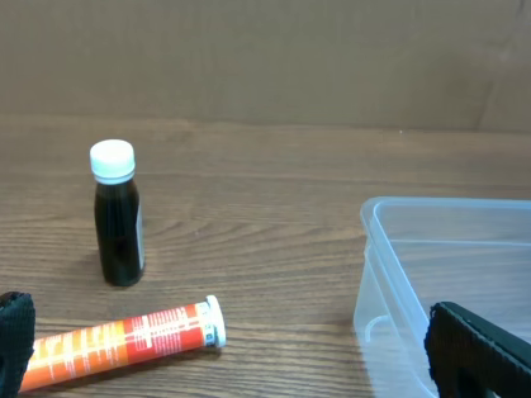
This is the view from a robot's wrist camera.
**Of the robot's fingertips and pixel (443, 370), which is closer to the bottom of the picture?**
pixel (443, 370)

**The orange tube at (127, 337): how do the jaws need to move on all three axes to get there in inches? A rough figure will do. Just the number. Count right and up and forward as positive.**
(-2, -5, 4)

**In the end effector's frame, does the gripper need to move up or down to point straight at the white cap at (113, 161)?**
down

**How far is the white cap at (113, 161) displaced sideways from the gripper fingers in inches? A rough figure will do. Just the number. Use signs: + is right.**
-3

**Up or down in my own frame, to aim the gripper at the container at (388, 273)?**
down

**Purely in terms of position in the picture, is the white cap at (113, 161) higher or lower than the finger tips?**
higher

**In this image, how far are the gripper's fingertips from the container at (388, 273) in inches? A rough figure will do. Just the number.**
6

